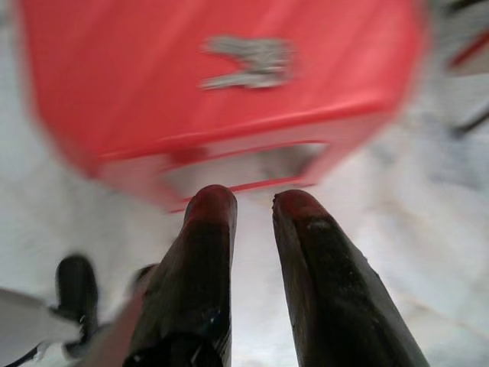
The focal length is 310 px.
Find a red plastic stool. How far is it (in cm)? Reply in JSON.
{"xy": [119, 66], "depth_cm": 20.5}
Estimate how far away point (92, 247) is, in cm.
63.8
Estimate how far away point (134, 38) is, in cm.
20.5
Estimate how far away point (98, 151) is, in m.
0.204
